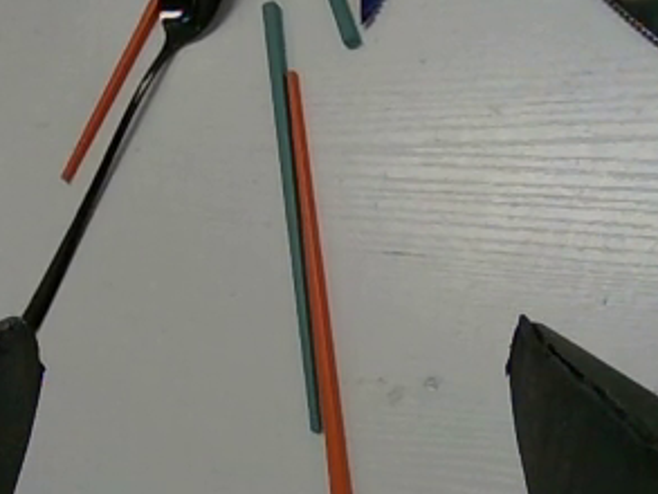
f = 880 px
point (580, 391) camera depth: 113 mm
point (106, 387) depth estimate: 394 mm
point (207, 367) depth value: 375 mm
